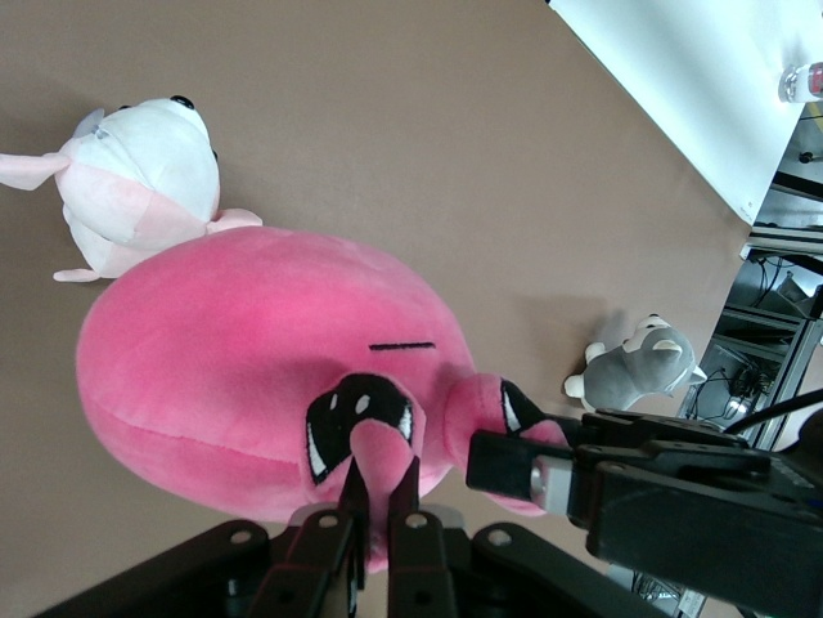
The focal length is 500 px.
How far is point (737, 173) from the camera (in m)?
1.012
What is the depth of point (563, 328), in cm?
84.2
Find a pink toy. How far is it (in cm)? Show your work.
Position in the image: (255, 357)
Opposite edges: (192, 498), (424, 284)
Size in pixels = sqrt((424 - 192)^2 + (498 - 284)^2) = 316 px
Physical size: about 12.6 cm
Distance = focal length * physical size / size in pixels = 500 * 12.6 / 316 = 19.9 cm
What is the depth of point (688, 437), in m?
0.227
